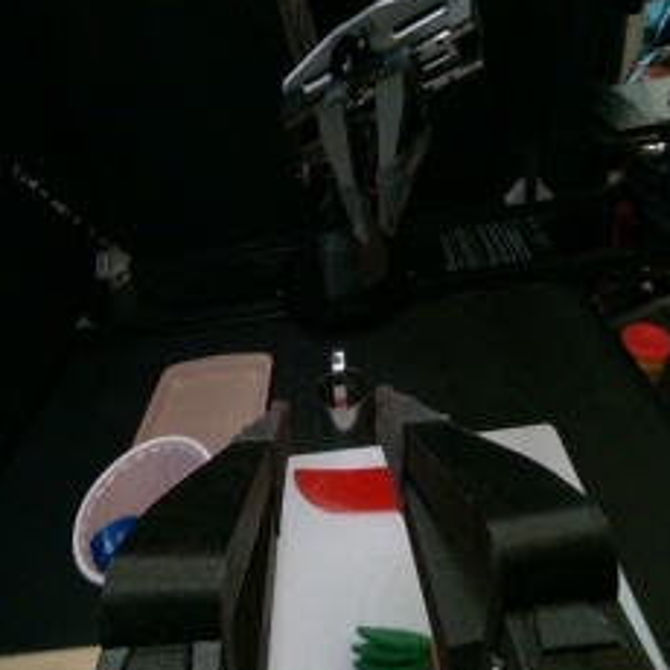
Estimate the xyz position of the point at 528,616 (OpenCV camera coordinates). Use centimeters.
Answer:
(3.0, 3.3, 7.1)

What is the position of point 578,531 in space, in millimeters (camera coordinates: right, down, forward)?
(39, 24, 73)

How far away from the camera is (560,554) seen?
0.072 metres

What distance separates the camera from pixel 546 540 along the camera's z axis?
0.072 meters

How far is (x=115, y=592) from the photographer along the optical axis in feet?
0.225

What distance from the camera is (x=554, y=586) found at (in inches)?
2.81

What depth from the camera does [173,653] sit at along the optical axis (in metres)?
0.068

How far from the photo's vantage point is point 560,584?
72 mm

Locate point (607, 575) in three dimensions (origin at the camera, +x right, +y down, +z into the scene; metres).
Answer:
(0.043, 0.028, 0.072)

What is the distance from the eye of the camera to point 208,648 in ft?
0.225

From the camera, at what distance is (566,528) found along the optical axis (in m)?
0.073

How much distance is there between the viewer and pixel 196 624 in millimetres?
68
